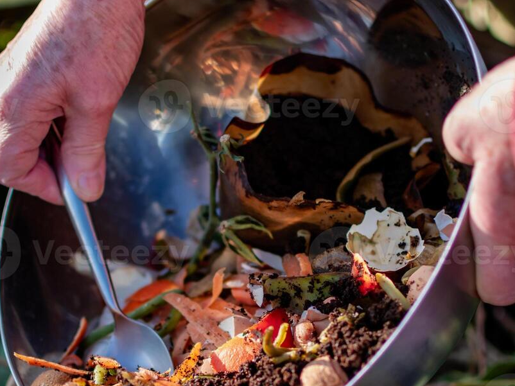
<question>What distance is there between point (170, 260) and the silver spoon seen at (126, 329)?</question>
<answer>Somewhere around 5.7 centimetres.</answer>
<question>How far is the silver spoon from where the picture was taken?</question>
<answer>About 44.9 centimetres.</answer>
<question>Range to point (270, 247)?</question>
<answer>Point (270, 247) sits about 45.8 centimetres away.</answer>
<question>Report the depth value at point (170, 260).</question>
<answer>Depth: 49.4 centimetres.</answer>
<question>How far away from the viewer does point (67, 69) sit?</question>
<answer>The camera is 43.1 centimetres from point (67, 69).</answer>
